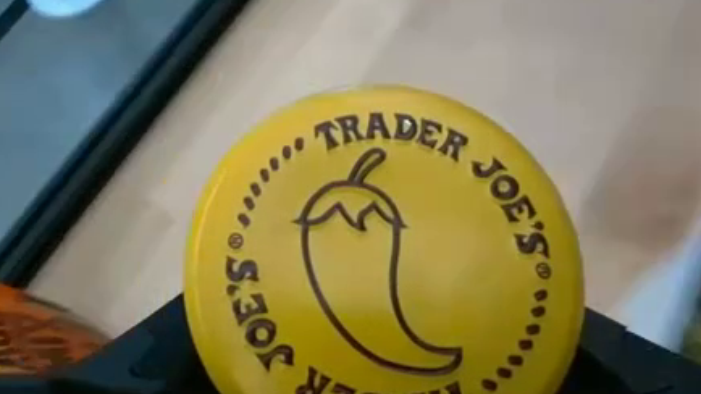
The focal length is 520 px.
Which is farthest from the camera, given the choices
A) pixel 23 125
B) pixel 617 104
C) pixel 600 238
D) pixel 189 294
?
pixel 23 125

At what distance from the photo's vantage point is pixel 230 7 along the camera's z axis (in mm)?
337

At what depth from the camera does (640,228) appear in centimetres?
27.8

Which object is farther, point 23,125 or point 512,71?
point 23,125

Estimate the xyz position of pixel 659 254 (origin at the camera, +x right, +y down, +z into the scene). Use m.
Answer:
(0.152, 0.028, 0.273)

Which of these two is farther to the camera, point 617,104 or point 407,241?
point 617,104

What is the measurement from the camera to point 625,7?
32.9 cm

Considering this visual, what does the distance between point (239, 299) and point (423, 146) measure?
0.03 m

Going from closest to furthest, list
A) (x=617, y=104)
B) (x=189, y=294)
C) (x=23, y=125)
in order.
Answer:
(x=189, y=294) → (x=617, y=104) → (x=23, y=125)

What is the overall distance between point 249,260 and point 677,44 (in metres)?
0.34

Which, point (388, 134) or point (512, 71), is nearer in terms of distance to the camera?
point (388, 134)

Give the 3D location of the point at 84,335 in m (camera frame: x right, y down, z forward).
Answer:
(-0.134, 0.070, 0.251)

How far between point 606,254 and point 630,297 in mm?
23

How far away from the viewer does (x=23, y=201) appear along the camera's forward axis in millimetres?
1248

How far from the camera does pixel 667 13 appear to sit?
32.6 centimetres

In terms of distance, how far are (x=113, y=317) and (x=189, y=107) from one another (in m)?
0.13

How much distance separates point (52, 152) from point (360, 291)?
4.806 feet

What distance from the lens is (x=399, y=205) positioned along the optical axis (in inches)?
2.49

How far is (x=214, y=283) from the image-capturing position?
61 mm

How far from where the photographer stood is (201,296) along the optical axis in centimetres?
6.1

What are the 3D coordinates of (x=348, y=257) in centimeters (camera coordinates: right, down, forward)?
(0.0, 0.7, 6.2)

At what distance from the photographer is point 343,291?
0.06 metres
